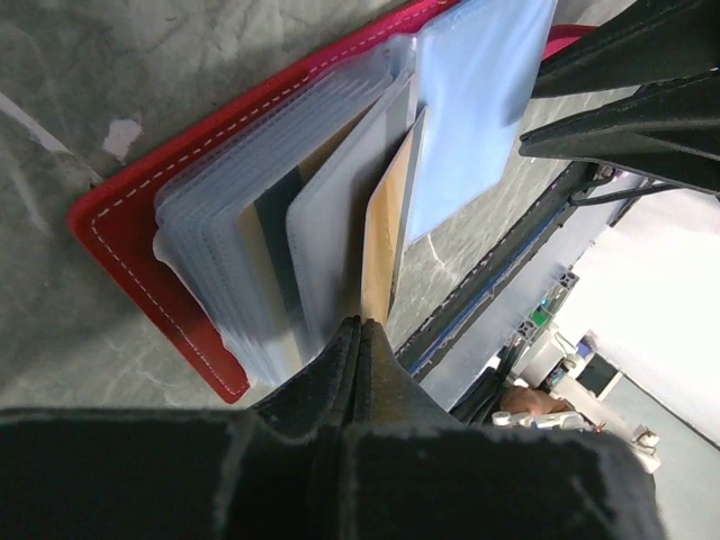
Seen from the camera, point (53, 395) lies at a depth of 11.9cm.
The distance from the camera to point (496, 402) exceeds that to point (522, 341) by 25.5cm.
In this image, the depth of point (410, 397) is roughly 8.6cm.
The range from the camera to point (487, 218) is 28.9cm.
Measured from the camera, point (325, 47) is 11.1cm away.
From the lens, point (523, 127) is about 23.6cm away.
